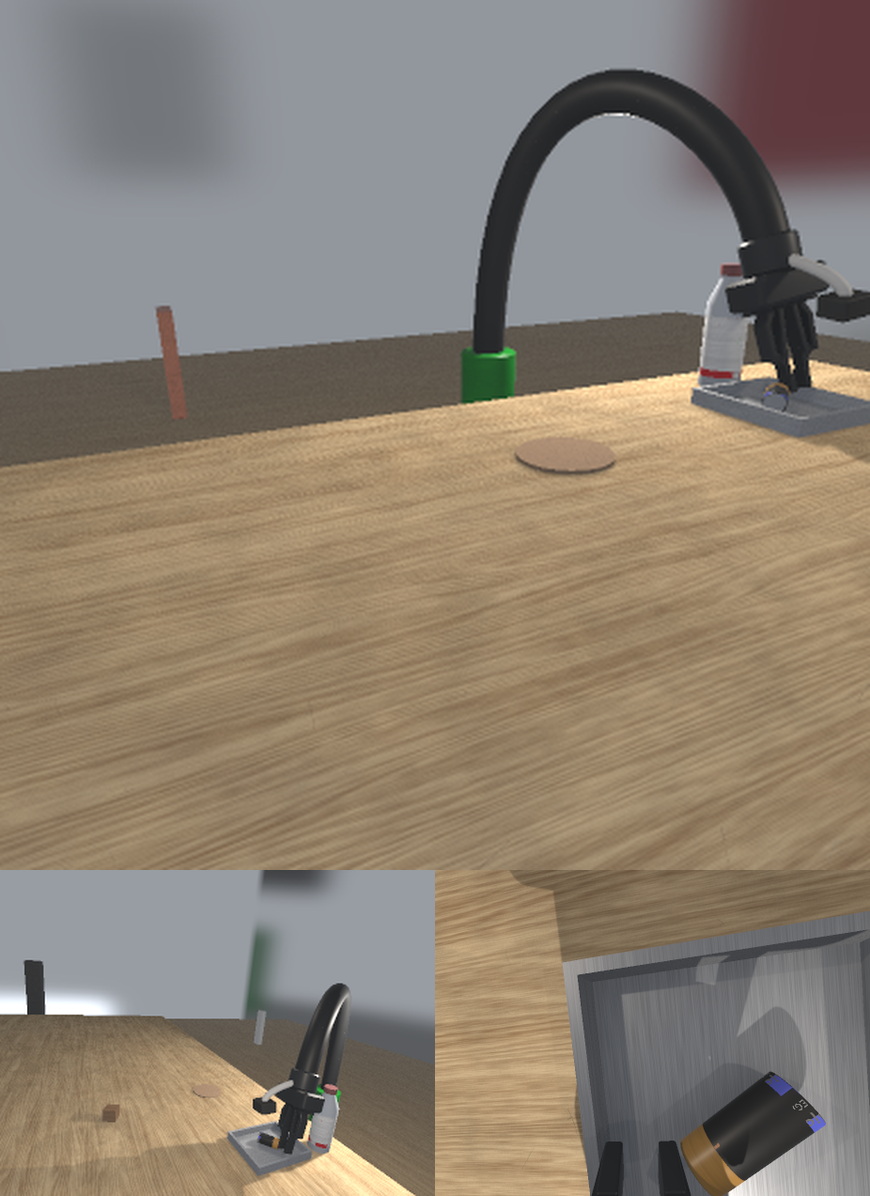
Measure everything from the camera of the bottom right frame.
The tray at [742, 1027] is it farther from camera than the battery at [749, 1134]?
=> yes
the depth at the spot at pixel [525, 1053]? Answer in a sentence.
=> The estimated depth of the spot at pixel [525, 1053] from the camera is 12.4 centimetres.
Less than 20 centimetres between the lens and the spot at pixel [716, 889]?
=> yes
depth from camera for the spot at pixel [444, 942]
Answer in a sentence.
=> Relative to the camera, the spot at pixel [444, 942] sits at a depth of 12.8 centimetres.
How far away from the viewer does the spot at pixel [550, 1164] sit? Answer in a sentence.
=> Measured from the camera, the spot at pixel [550, 1164] is 12.5 centimetres away.
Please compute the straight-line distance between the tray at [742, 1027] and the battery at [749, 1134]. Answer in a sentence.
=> The Euclidean distance from the tray at [742, 1027] to the battery at [749, 1134] measures 4.6 centimetres.
